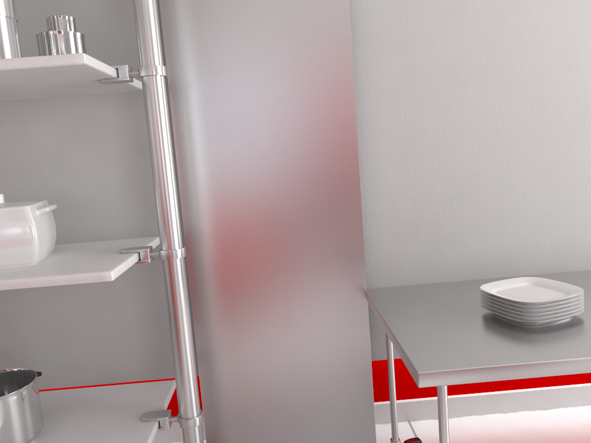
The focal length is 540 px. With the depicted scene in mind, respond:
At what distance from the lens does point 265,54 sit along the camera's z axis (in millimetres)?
1739

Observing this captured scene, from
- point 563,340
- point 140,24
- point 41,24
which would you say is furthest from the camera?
point 41,24

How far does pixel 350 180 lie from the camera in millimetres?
1800

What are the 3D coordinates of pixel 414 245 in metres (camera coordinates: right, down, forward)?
(0.42, 0.09, 1.91)

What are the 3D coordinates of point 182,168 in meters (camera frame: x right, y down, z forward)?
(-0.37, -0.18, 1.78)

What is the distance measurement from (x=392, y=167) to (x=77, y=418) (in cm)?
130

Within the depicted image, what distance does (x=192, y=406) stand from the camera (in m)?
1.60

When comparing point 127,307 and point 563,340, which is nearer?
point 563,340

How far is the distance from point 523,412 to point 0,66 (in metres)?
2.27

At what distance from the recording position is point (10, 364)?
6.29 ft

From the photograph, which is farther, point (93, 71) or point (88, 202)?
point (88, 202)

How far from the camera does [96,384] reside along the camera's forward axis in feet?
6.35

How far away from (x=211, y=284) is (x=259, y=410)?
1.58ft

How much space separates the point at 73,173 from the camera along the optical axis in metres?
1.84

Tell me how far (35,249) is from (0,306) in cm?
59

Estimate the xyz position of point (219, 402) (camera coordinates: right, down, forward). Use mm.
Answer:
(-265, 631, 1886)

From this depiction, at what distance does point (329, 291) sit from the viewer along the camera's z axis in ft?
6.06

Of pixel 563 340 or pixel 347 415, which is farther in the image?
pixel 347 415

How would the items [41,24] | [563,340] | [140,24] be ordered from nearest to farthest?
[563,340] < [140,24] < [41,24]

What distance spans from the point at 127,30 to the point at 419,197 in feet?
3.71

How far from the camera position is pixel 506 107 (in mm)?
1855

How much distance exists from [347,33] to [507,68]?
0.57 metres

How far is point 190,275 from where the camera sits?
1824 mm
